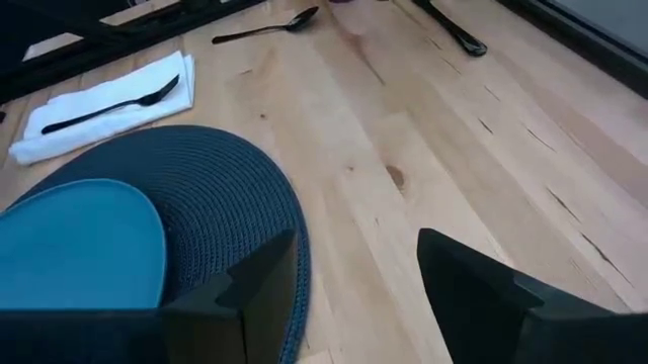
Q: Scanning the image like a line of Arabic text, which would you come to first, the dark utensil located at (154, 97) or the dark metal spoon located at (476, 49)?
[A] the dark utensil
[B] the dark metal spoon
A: [B]
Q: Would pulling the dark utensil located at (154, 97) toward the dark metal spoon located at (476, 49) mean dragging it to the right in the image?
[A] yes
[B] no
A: [A]
